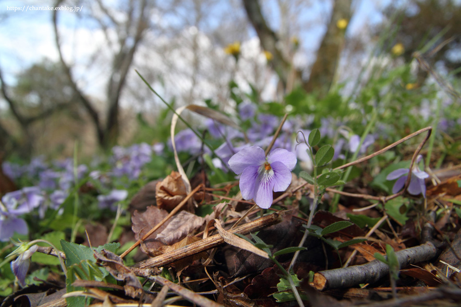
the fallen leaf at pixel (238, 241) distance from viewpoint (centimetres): 9
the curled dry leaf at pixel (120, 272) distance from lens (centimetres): 10
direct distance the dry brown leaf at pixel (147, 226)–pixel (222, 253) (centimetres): 3
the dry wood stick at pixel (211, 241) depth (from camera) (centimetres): 10
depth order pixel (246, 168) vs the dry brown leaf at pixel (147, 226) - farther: dry brown leaf at pixel (147, 226)
